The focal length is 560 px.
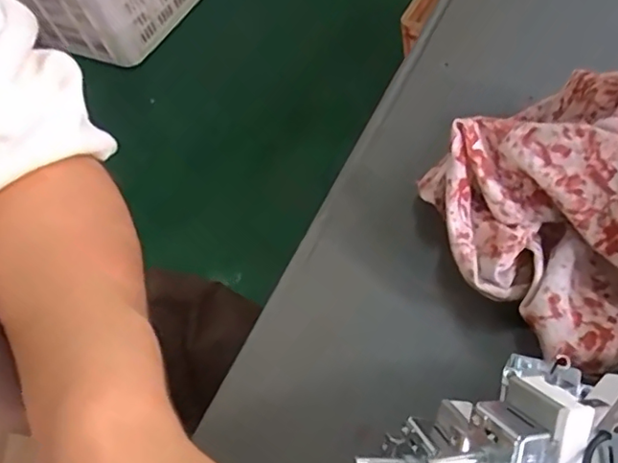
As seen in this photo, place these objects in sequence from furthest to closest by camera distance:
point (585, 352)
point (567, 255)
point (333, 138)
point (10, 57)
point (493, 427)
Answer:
point (333, 138) > point (10, 57) > point (567, 255) > point (585, 352) > point (493, 427)

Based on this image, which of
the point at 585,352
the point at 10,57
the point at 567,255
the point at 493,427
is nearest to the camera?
the point at 493,427

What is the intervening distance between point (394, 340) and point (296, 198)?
6.528ft

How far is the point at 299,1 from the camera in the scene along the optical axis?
6.839 feet

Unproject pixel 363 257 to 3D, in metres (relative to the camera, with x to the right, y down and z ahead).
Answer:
(0.031, 0.014, 0.297)

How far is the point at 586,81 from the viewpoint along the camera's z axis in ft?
0.894

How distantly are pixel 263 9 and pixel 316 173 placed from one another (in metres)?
0.583

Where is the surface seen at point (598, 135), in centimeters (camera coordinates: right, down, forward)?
(12.7, -4.3, 23.1)

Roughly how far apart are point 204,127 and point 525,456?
2266 millimetres

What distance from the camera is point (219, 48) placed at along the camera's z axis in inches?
88.22

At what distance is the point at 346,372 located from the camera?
0.272 meters

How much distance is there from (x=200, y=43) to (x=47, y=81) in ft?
6.753

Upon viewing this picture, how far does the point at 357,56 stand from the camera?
2.005 m

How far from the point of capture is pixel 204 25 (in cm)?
222.8

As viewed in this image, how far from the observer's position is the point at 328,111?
2.127 metres

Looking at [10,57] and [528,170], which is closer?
[528,170]

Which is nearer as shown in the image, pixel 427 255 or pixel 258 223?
pixel 427 255

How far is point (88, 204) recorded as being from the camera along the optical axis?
287 millimetres

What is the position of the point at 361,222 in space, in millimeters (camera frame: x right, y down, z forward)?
(31, -4, 312)

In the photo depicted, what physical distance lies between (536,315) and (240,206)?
210.6cm

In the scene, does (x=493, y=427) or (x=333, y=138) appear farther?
(x=333, y=138)

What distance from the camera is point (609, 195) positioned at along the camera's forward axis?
226 mm

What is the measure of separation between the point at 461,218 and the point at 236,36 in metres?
2.090
